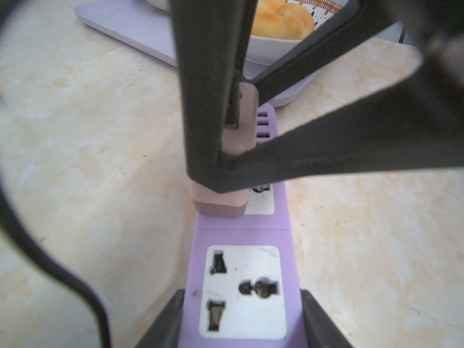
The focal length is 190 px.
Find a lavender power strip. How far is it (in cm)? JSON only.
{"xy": [251, 230], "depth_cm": 8.9}
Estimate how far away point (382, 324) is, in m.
0.102
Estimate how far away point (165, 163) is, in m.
0.150
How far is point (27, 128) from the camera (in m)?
0.160
